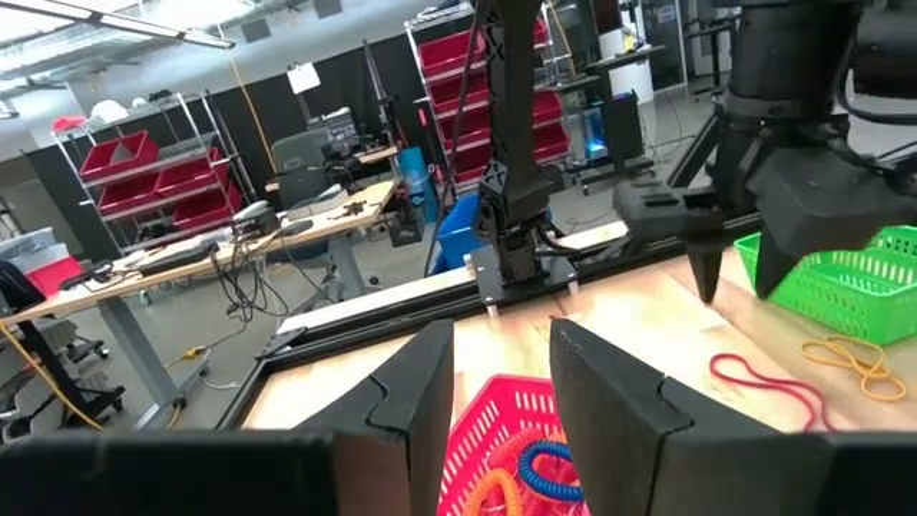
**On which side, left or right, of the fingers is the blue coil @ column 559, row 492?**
Right.

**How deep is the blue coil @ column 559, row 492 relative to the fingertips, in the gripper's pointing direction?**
Looks like 12.5cm.

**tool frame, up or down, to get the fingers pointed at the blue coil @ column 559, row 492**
Shift down.

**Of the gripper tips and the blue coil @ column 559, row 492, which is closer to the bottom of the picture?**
The blue coil @ column 559, row 492 is closer to the bottom edge than the gripper tips.

